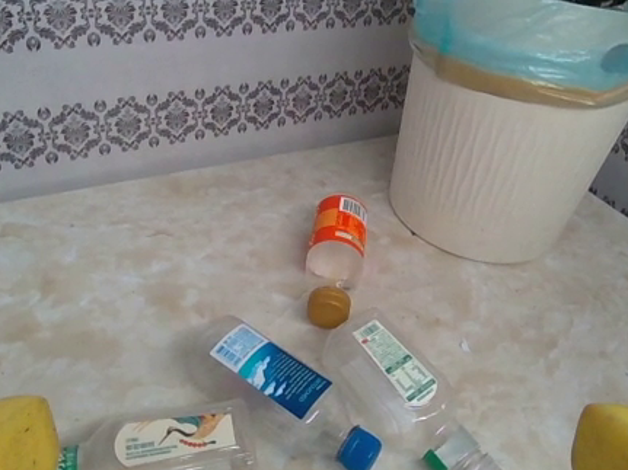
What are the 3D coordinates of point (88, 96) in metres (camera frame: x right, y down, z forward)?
(-0.251, -0.154, 0.630)

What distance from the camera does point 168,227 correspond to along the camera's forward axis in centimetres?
64.3

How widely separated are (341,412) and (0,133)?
462mm

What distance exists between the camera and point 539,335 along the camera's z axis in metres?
0.582

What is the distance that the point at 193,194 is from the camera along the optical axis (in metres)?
0.700

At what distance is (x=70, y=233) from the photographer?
0.615 m

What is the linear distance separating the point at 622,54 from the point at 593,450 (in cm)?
50.0

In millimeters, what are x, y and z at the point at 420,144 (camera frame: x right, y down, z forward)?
(118, -100, 635)

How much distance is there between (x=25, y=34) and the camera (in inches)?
22.08

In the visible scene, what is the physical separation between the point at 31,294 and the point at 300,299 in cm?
25.8

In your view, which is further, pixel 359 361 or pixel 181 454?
pixel 359 361

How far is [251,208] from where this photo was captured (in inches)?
27.19

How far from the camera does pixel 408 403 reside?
0.433 metres

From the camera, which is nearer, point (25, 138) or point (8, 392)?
point (8, 392)

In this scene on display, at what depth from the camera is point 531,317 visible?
60.1 cm

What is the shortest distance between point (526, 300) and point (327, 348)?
0.262 m

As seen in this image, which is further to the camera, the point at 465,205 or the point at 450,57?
the point at 465,205

